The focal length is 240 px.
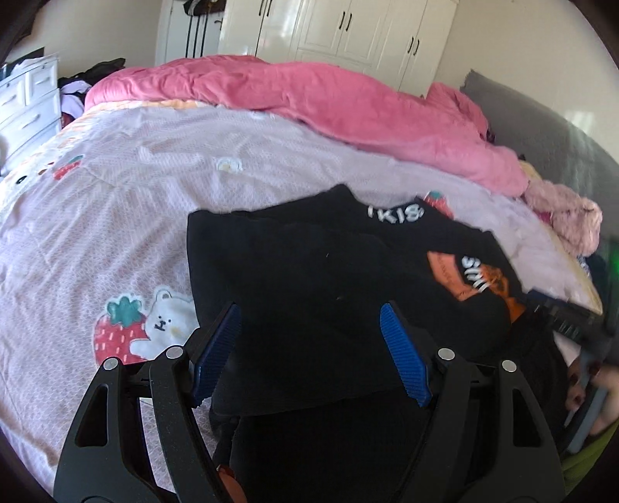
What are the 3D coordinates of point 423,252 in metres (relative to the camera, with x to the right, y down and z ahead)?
(0.123, 0.006, 0.237)

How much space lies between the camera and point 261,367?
0.118m

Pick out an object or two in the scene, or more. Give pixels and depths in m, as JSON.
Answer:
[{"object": "bed", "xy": [116, 213], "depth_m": 0.178}]

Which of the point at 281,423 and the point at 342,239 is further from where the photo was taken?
the point at 342,239

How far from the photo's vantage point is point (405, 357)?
0.262ft

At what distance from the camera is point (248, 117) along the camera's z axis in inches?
14.92

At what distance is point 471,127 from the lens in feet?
2.242

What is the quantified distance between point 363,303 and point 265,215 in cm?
11.9

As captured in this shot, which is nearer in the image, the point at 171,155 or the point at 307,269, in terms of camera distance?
the point at 307,269

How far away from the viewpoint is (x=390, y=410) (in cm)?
12.1

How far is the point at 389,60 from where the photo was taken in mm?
1885

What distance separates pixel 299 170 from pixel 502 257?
319 millimetres

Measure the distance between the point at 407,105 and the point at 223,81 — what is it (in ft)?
1.371

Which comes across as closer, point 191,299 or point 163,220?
point 191,299

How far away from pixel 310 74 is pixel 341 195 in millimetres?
351

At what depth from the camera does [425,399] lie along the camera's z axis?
5.6 centimetres

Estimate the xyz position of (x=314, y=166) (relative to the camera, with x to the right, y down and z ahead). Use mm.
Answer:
(7, -112, 320)

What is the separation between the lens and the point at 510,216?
434 millimetres
